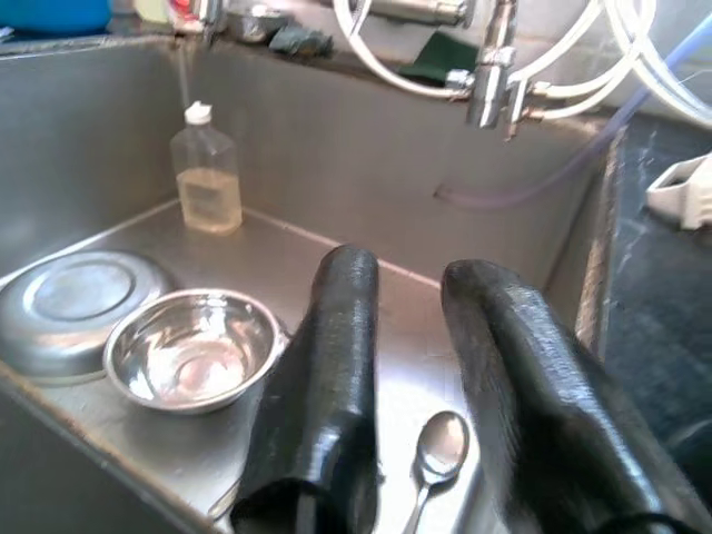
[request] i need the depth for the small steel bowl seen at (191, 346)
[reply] 43.7 cm
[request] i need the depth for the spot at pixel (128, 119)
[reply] 55.2 cm
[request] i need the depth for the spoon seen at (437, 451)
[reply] 37.1 cm
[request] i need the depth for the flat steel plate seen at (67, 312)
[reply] 44.7 cm
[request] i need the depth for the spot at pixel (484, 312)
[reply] 7.4 cm
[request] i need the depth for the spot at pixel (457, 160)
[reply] 45.5 cm
